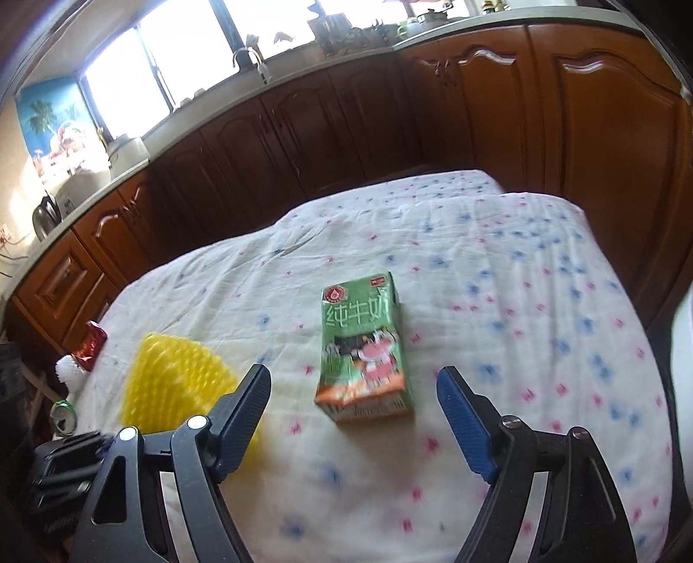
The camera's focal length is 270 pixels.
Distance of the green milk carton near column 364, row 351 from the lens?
The camera is 13.9 cm from the green milk carton near column 364, row 351.
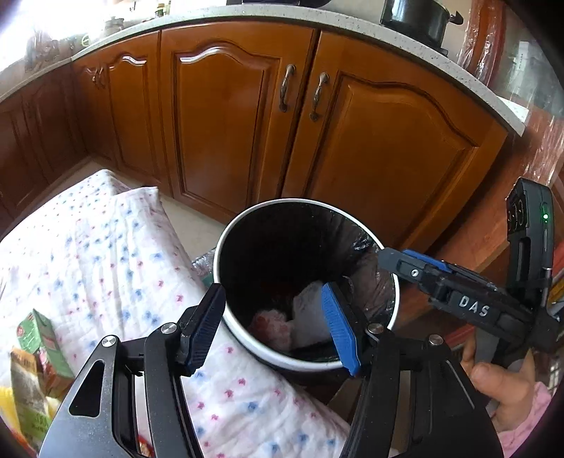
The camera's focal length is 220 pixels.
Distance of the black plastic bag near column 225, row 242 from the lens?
The camera is 21.0 cm from the black plastic bag near column 225, row 242.
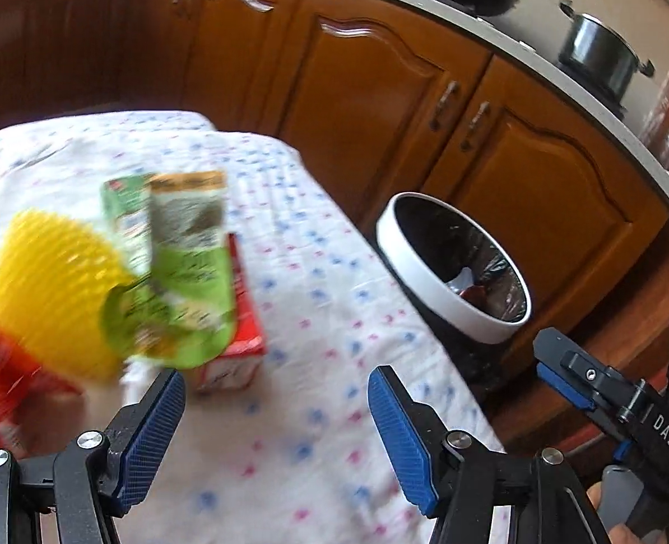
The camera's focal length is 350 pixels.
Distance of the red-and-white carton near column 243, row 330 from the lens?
The camera is 16.3 cm from the red-and-white carton near column 243, row 330.
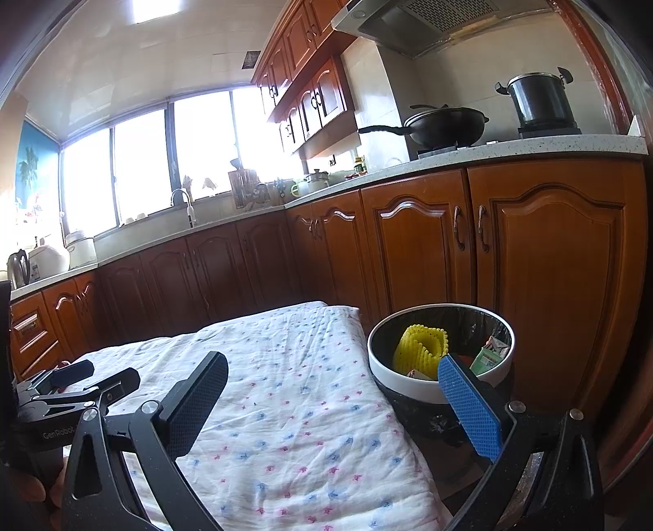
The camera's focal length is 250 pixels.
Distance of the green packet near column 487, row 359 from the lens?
The camera is 23.6 cm from the green packet near column 487, row 359.
